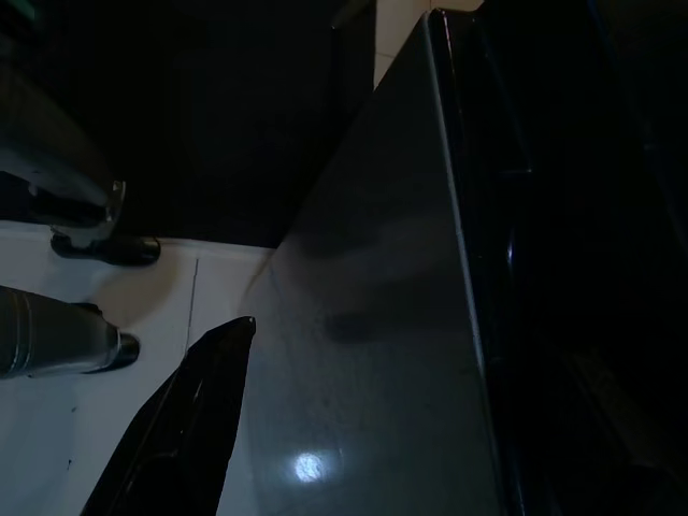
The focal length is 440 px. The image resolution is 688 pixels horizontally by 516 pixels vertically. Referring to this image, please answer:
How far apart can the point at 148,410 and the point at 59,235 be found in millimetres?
852

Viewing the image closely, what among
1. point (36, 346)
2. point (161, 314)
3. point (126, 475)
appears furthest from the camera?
point (161, 314)

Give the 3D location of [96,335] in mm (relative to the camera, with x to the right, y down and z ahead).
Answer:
(-319, 108, 559)

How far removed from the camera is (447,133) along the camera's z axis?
154 mm

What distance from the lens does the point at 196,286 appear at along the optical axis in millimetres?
864

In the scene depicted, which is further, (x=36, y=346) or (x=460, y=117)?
(x=36, y=346)

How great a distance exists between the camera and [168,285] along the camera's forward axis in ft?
2.78

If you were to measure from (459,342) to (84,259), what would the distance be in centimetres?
85.1

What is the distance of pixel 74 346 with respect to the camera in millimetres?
500

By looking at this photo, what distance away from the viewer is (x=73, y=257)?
79.5 cm

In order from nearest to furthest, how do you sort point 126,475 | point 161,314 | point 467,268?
point 126,475
point 467,268
point 161,314

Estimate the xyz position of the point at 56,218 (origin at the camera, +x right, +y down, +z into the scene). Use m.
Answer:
(-0.381, -0.044, 0.575)

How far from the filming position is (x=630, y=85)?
0.11 m

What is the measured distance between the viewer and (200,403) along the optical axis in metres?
0.08

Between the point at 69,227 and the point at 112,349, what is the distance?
0.601ft

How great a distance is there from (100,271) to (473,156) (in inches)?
32.77

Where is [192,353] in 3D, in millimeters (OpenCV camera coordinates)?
(-31, 21, 90)

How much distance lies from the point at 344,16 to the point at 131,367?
36.83 inches

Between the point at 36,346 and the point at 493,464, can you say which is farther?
the point at 36,346

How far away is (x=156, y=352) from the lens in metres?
0.82

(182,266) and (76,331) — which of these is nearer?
(76,331)

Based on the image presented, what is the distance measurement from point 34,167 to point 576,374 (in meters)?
0.55

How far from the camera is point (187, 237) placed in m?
0.86
